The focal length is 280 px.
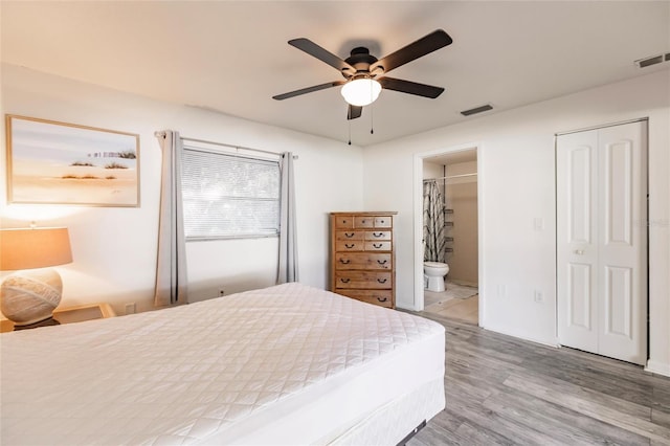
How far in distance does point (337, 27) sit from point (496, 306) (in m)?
3.15

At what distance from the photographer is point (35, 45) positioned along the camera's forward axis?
1.83 metres

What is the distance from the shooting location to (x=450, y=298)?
14.5ft

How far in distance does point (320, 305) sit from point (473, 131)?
2.73 m

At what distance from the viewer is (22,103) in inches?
82.2

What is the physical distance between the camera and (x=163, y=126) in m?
2.70

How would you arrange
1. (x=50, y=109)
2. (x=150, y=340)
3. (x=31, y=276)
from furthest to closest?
(x=50, y=109)
(x=31, y=276)
(x=150, y=340)

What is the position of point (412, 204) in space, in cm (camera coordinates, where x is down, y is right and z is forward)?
(-25, 107, 389)

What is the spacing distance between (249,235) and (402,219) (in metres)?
2.09

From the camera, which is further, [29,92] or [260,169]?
[260,169]

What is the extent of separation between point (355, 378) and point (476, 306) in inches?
137

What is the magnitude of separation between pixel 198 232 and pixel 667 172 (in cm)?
409

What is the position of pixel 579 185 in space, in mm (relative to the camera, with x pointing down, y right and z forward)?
(-348, 2292, 2650)

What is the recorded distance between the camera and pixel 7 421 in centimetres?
87

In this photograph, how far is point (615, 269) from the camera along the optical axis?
2488 millimetres

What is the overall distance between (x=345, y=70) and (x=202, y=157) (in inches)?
74.2

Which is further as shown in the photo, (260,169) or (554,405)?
(260,169)

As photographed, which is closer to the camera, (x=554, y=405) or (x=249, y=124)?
(x=554, y=405)

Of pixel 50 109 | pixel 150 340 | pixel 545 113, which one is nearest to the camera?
pixel 150 340

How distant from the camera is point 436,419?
1807 millimetres

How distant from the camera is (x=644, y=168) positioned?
2.34 m

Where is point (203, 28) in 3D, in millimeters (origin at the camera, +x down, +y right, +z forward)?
(-1165, -788, 1696)

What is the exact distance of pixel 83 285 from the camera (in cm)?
231
